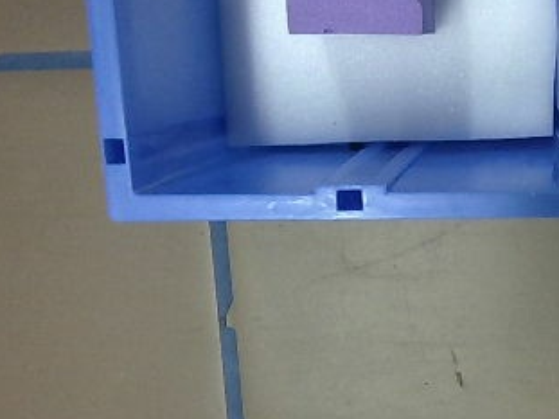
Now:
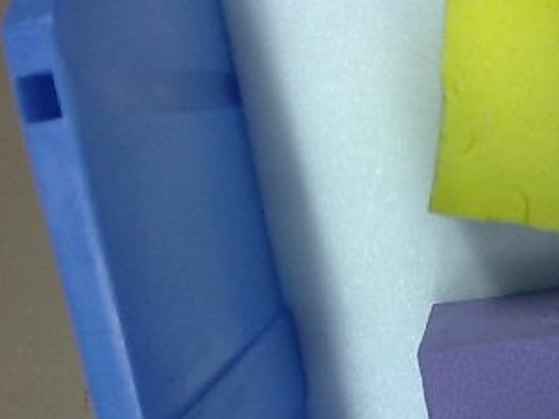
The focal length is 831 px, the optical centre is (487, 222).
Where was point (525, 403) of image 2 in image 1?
out of view
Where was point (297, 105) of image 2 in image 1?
out of view
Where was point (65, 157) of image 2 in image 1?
out of view
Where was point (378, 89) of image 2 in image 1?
out of view
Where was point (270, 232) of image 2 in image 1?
out of view
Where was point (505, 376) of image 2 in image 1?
out of view
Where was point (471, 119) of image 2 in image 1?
out of view
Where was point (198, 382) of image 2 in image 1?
out of view
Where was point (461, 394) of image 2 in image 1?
out of view
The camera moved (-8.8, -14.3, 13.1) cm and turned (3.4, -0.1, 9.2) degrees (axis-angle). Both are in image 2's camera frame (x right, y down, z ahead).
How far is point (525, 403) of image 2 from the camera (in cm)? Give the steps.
Match in image 1: out of view, so can't triangulate
Estimated depth ≈ 23.5 cm
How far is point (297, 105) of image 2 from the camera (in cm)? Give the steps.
Match in image 1: out of view, so can't triangulate
Estimated depth ≈ 28.6 cm
